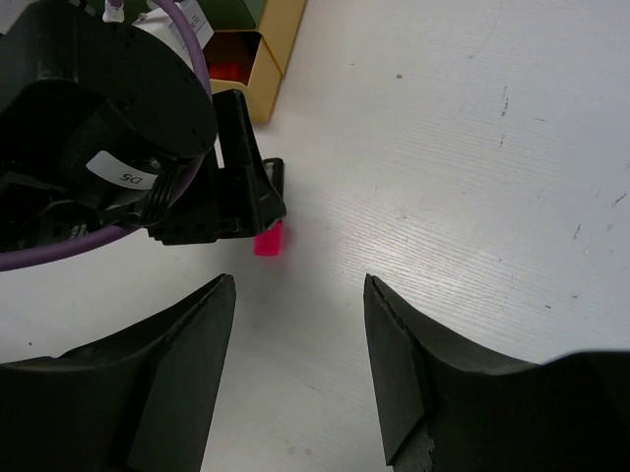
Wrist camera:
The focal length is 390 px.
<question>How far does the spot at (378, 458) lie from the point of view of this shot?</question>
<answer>Looks like 316 mm.</answer>
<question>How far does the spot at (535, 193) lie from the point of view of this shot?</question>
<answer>Looks like 339 mm.</answer>
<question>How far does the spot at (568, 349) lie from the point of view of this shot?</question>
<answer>Looks like 300 mm.</answer>
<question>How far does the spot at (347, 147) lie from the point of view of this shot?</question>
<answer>Looks like 400 mm.</answer>
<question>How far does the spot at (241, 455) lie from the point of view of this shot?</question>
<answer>Looks like 345 mm.</answer>
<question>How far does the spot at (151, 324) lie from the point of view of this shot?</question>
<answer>Looks like 95 mm.</answer>
